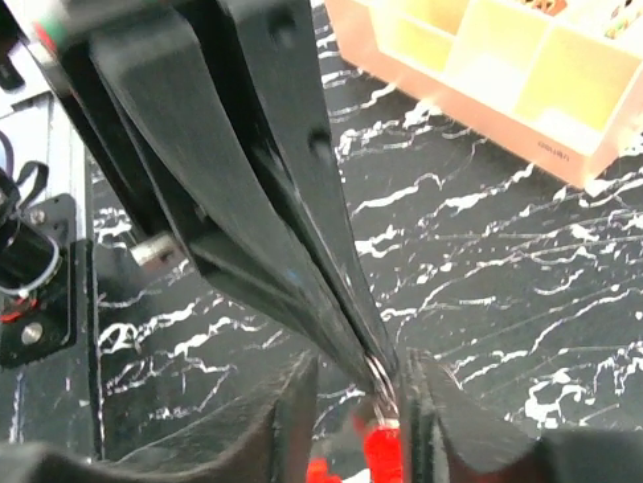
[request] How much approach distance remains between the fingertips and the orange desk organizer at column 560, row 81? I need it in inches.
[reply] approx. 13.4 inches
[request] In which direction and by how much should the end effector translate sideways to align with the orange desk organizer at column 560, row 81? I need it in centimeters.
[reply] right by 16.3 centimeters
